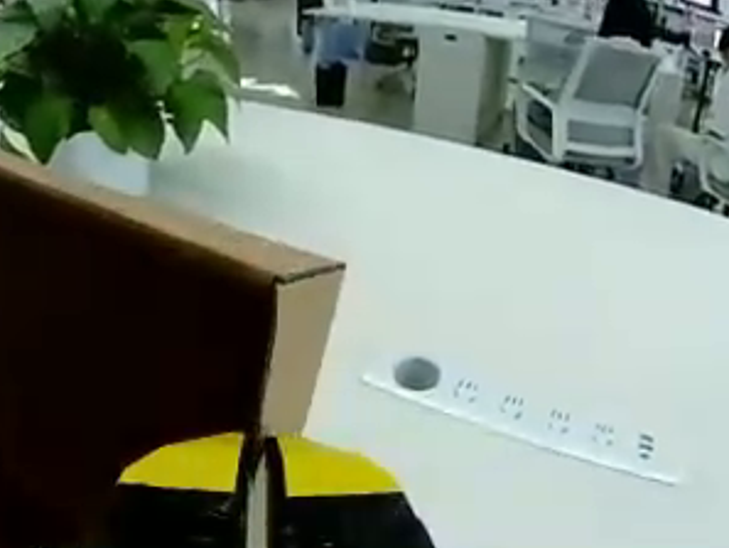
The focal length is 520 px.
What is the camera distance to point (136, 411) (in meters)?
0.17

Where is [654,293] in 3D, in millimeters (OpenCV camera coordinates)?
(351, 36, 559)

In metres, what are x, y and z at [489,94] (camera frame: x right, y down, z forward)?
(0.799, -1.059, 2.992)

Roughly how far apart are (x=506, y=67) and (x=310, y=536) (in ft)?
11.05

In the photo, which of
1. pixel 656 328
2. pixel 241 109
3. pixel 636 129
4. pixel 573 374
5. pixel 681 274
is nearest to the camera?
pixel 573 374

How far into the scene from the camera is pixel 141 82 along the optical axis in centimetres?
50.0

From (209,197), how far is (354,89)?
3.62 meters

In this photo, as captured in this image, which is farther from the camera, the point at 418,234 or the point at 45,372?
the point at 418,234

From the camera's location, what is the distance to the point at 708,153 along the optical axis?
1914 millimetres

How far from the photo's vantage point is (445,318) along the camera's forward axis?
50.4 cm

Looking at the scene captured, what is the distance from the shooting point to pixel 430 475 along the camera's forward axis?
0.35 m

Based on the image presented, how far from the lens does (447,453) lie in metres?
0.37

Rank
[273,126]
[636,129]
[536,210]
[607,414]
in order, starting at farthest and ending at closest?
1. [636,129]
2. [273,126]
3. [536,210]
4. [607,414]

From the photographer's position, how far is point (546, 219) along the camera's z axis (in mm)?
700

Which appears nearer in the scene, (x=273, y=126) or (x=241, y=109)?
(x=273, y=126)

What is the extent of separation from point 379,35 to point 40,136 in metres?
4.05

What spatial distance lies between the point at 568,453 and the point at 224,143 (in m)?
0.73

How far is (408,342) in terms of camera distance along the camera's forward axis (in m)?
0.47

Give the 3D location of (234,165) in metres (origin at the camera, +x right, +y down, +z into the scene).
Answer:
(-0.201, -0.168, 0.779)

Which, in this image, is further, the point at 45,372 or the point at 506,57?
the point at 506,57

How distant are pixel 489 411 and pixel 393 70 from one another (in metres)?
4.14

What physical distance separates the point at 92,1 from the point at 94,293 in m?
0.45

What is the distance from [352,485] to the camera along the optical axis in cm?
9.3
